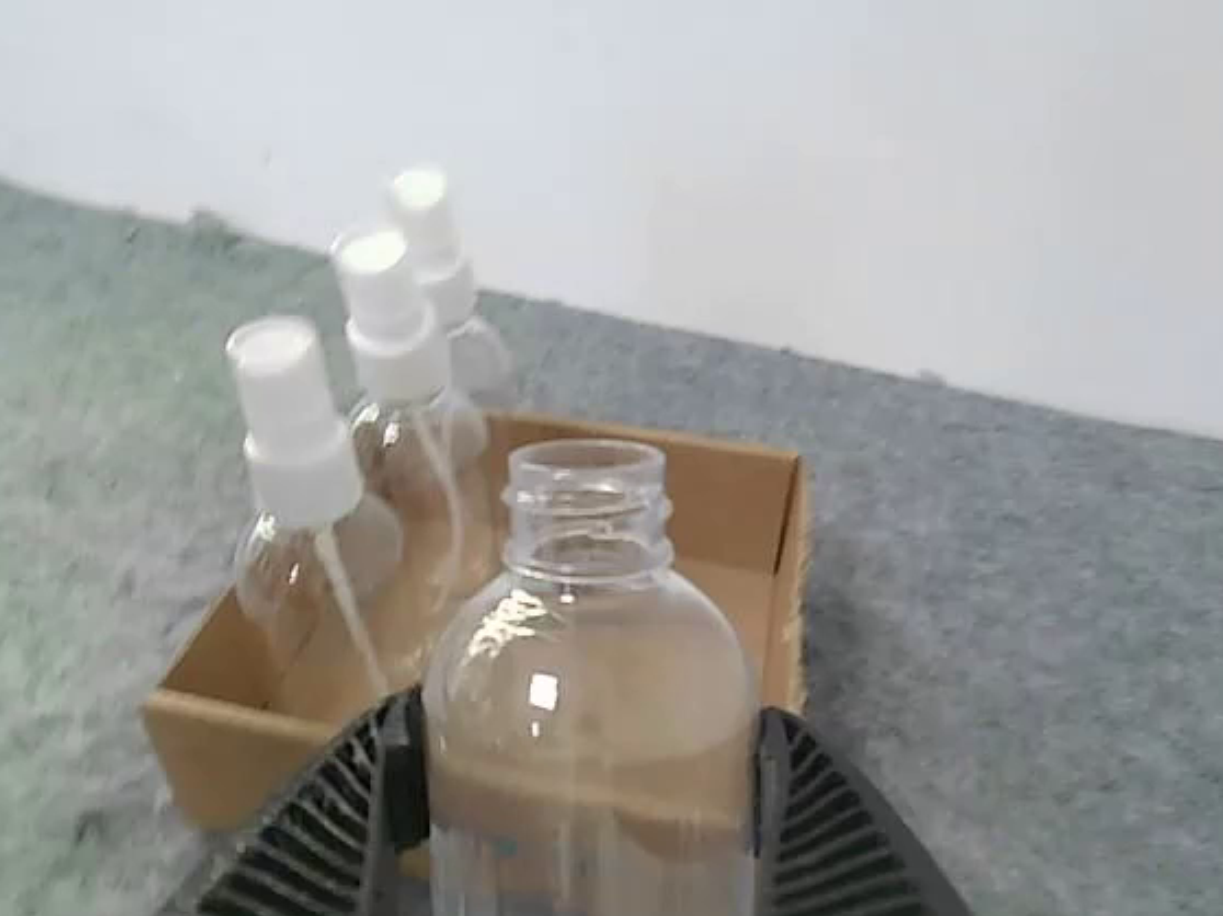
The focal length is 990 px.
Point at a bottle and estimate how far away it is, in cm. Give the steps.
Position in the image: (590, 684)
Endpoints: (428, 746), (750, 746)
Apparent size = 750 − 428 = 322 px
Real size ≈ 3.9 cm
Depth = focal length × real size / apparent size = 990 × 3.9 / 322 = 12.0 cm
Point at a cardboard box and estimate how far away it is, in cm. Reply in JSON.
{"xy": [229, 746], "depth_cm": 24.4}
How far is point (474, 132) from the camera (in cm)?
48.2
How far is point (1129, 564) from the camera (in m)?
0.377
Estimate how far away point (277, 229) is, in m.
0.559
